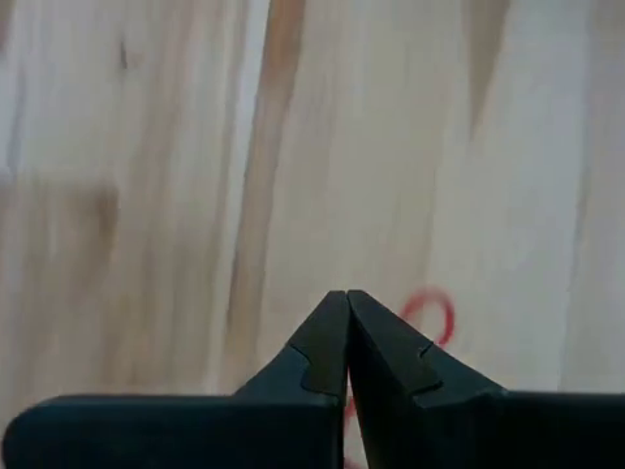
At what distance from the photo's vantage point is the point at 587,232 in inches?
9.26

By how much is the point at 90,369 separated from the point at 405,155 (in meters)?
0.158

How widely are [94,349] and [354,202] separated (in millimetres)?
119

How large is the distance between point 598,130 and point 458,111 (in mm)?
97

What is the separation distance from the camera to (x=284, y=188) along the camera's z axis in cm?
17.8

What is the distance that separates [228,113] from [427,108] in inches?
3.77

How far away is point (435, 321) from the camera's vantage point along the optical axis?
0.200 metres

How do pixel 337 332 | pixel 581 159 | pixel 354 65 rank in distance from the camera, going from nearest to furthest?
pixel 337 332 → pixel 354 65 → pixel 581 159

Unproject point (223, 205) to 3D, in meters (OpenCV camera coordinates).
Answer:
(-0.036, -0.012, 0.170)

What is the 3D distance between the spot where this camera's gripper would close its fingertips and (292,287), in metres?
0.071

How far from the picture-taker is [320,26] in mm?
187

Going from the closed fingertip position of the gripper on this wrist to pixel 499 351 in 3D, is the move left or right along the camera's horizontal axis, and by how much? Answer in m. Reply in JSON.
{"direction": "right", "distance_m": 0.085}

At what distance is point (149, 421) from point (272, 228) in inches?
5.61

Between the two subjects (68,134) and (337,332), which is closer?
(337,332)

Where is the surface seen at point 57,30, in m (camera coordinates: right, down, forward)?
(-0.093, -0.074, 0.152)

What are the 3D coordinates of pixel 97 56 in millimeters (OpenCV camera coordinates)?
(-80, -66, 156)

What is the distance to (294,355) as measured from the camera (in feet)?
0.227

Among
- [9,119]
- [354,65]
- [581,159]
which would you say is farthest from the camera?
[581,159]

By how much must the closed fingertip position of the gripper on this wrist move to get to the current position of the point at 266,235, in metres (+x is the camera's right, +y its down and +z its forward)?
(-0.029, -0.020, 0.066)

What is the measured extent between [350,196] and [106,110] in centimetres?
10.3

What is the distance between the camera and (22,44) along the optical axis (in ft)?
0.487

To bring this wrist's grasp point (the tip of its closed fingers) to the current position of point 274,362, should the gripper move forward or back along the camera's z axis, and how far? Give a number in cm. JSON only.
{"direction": "back", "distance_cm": 4.3}

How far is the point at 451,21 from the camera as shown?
21.0cm

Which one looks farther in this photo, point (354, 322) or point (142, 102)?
point (142, 102)

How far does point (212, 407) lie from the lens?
0.034 m

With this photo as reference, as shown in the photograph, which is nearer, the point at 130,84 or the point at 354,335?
the point at 354,335

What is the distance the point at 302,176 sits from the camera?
181 millimetres
